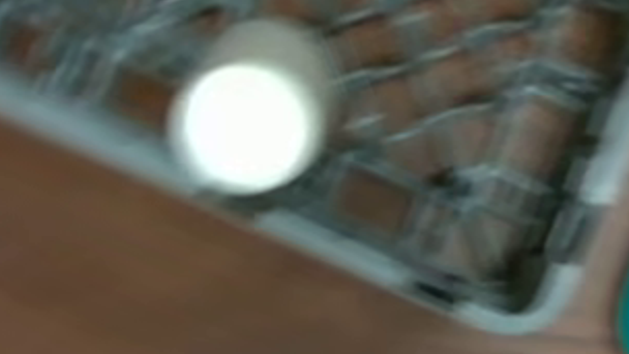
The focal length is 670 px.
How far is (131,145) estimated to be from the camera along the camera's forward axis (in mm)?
312

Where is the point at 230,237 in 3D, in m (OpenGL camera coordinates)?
(-0.046, -0.035, -0.407)

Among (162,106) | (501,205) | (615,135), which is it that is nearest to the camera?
(615,135)

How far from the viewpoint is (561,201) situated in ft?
1.078

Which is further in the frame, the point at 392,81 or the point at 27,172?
the point at 27,172

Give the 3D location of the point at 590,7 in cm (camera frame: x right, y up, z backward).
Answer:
(16.1, 10.0, -37.5)

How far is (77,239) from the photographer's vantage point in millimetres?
422

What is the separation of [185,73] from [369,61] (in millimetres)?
104

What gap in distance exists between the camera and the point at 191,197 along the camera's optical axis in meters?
0.413

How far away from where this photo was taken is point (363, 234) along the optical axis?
1.253 ft

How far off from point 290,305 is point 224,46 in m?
0.152

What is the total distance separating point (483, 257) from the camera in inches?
14.54

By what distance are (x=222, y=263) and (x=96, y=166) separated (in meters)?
0.093

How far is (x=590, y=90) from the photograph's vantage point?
14.23 inches

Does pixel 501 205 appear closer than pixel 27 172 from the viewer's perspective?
Yes

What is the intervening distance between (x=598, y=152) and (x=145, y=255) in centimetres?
26.4

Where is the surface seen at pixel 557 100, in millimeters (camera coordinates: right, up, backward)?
(137, 44, -366)

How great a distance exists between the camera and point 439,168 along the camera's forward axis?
0.381 meters

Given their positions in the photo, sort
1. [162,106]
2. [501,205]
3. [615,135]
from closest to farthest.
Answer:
[615,135] < [501,205] < [162,106]

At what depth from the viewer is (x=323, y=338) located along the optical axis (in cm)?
39.4

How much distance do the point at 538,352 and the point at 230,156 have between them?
8.35 inches

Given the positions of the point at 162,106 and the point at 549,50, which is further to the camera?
the point at 162,106

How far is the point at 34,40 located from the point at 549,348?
1.120 ft
